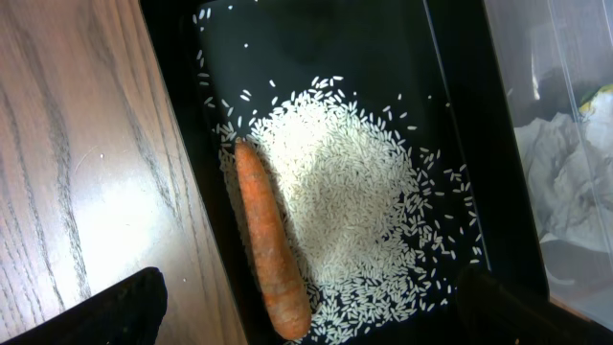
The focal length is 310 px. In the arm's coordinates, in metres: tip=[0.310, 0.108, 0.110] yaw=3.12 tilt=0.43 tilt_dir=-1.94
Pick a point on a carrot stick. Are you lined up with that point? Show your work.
Carrot stick: pixel (285, 300)
Going straight down, the gripper lands at: (282, 218)
Error right in the picture ≈ 0.001 m
Error up in the picture ≈ -0.047 m
Picture right, in the arm's axes = (cos(yaw), sin(yaw)) = (cos(3.12), sin(3.12)) = (-1.000, 0.022)
Picture up, in the arm's axes = (-sin(yaw), cos(yaw)) = (-0.022, -1.000)
Move = error right * picture right + error up * picture up = 0.001 * (-1.000, 0.022) + (-0.047) * (-0.022, -1.000) = (0.000, 0.047) m
Goal = tip + move = (0.310, 0.108) + (0.000, 0.047) = (0.310, 0.155) m
Distance to move = sqrt(0.000^2 + 0.047^2) = 0.047 m
Lined up (within 0.02 m)? 0.047 >= 0.02, so no
